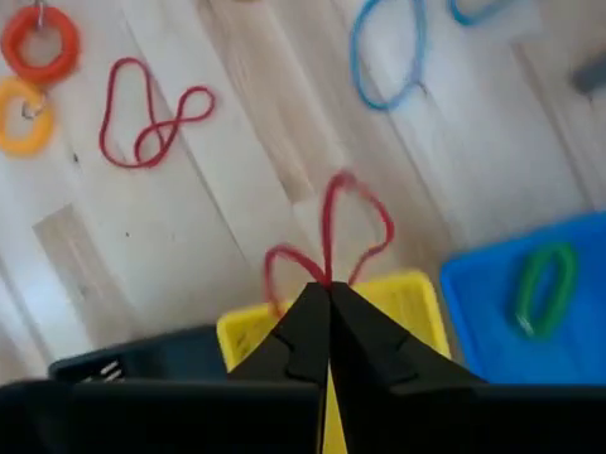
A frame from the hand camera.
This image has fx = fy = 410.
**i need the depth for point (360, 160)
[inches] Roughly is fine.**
Maybe 10in.

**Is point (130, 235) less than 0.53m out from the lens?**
yes

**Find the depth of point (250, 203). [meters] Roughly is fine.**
Maybe 0.27m.

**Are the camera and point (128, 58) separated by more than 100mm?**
yes

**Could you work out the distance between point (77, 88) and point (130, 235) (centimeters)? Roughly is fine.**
Looks like 11cm.

